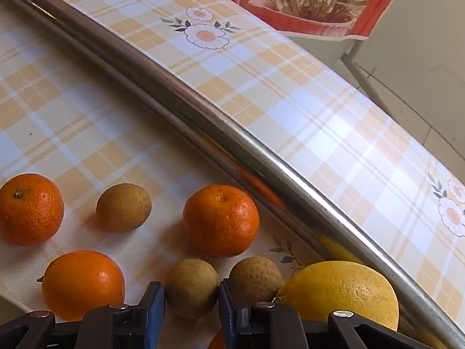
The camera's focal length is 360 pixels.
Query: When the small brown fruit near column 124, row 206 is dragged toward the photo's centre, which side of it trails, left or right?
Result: left
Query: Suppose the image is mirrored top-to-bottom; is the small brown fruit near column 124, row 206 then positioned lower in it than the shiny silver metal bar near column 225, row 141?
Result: no
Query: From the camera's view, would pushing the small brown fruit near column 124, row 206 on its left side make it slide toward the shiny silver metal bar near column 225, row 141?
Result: yes
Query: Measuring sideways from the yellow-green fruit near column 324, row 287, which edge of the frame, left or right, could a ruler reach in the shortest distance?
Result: right
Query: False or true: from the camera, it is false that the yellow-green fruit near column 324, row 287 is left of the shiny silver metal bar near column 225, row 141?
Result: true
